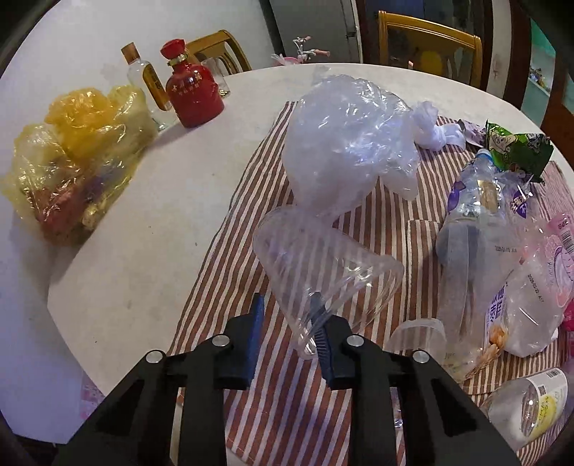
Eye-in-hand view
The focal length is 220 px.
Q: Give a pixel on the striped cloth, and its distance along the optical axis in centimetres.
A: (251,222), 21.3 cm
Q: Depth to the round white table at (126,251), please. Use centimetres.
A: The round white table at (126,251) sits about 23.7 cm away.
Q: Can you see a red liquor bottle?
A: yes
